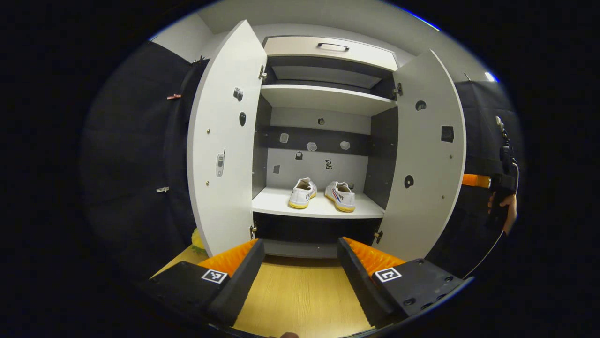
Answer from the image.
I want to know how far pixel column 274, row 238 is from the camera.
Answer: roughly 0.561 m
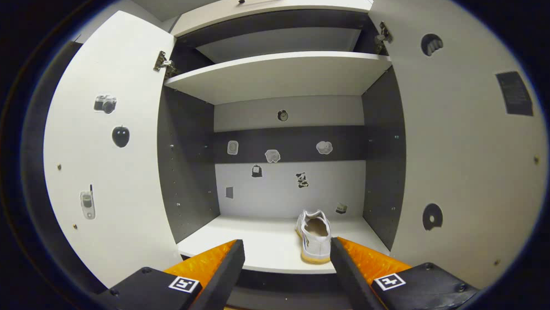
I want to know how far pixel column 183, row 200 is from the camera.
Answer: roughly 0.398 m
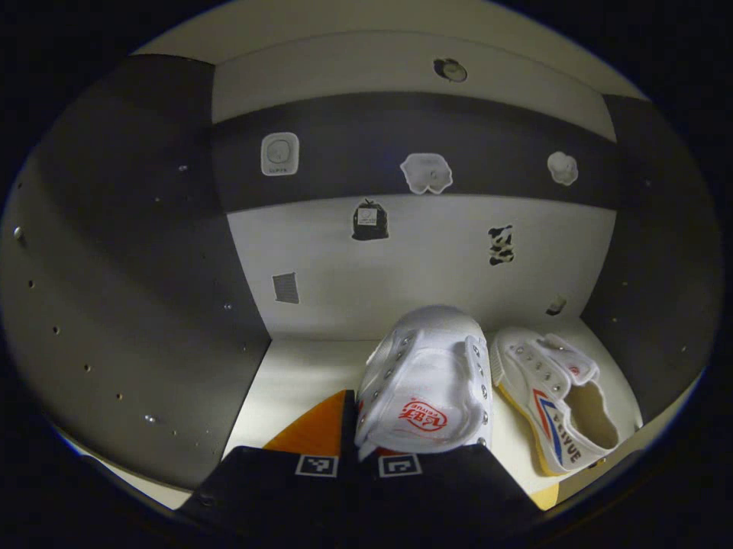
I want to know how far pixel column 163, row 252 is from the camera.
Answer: roughly 0.131 m
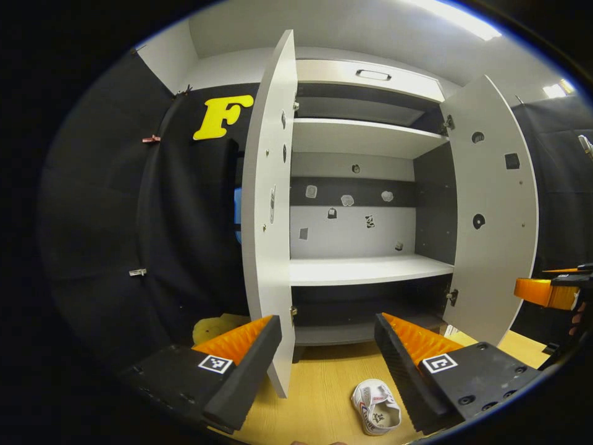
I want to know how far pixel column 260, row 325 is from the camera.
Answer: roughly 0.134 m
